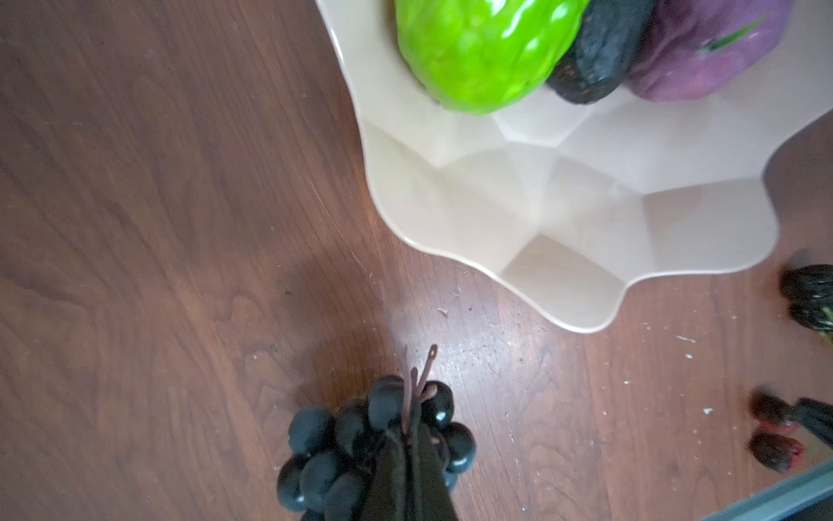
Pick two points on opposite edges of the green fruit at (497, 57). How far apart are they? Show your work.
Real size ≈ 6.6 cm
Edge pixels: (404, 57), (560, 57)
Apparent size = 560 − 404 = 156 px
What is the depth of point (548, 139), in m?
0.178
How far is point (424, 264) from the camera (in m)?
0.192
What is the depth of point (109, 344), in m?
0.170
